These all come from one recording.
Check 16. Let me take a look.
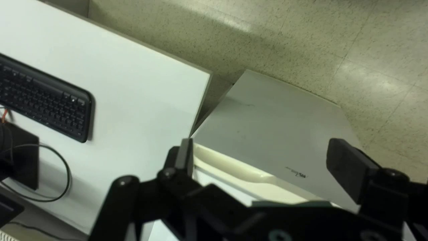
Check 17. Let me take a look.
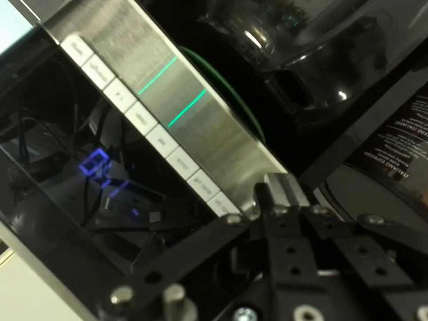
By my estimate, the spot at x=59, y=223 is 172 mm from the camera.
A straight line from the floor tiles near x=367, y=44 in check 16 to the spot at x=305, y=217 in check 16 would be 1118 mm long.
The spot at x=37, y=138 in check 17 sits 171 mm from the camera.
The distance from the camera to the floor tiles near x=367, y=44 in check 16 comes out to 983 mm.
